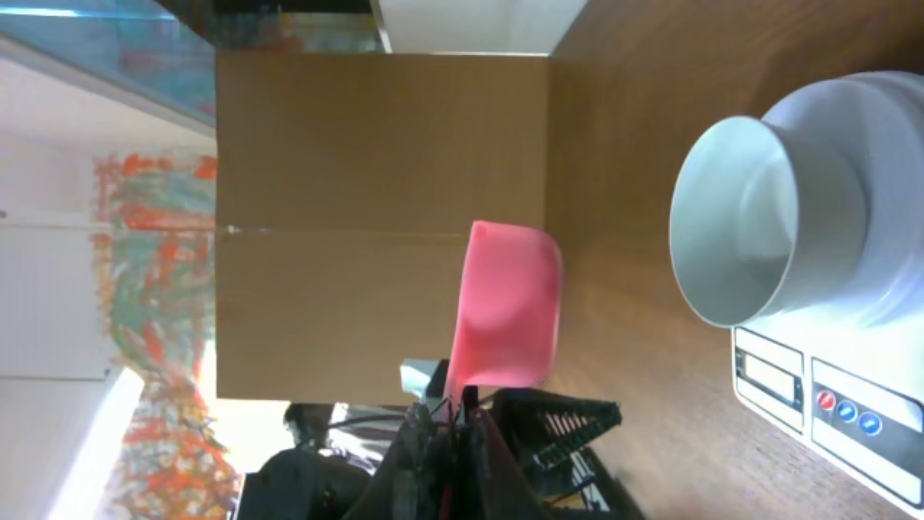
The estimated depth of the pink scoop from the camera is 10.9 cm.
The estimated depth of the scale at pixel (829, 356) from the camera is 26.9 cm.
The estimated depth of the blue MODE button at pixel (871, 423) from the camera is 24.7 cm.
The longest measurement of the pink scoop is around 3.8 cm.
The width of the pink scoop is 2.3 cm.
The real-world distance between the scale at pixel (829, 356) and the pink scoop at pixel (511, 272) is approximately 26.4 cm.
